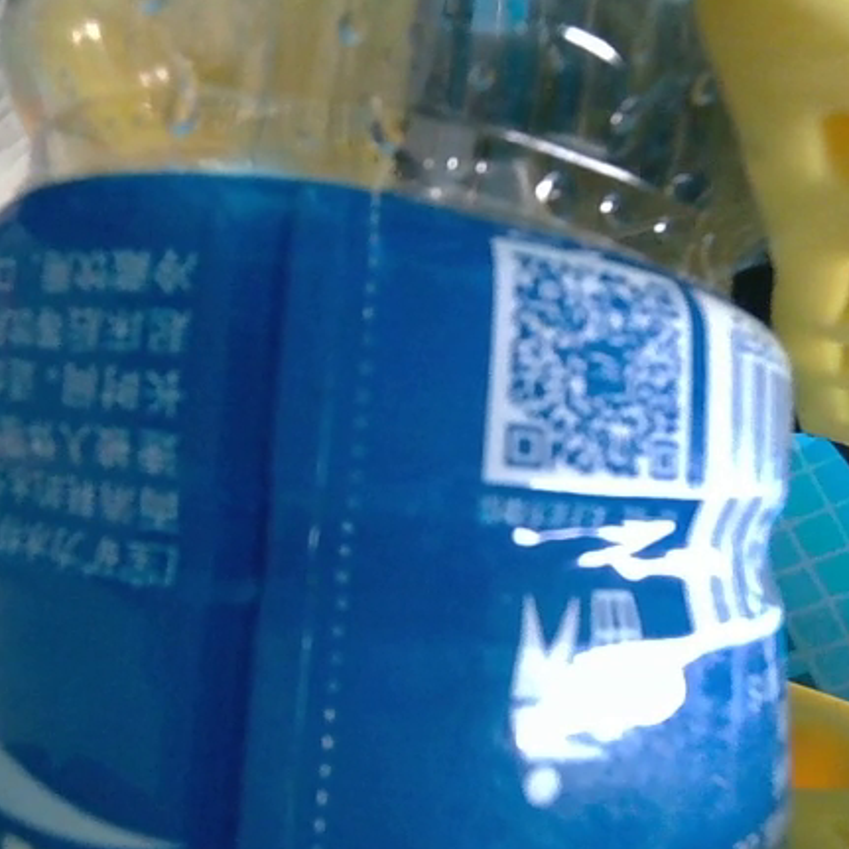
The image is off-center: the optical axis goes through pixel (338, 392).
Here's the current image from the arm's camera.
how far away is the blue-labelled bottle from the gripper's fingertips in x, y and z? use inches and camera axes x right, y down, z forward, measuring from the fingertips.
(0.0, -1.3, -1.9)
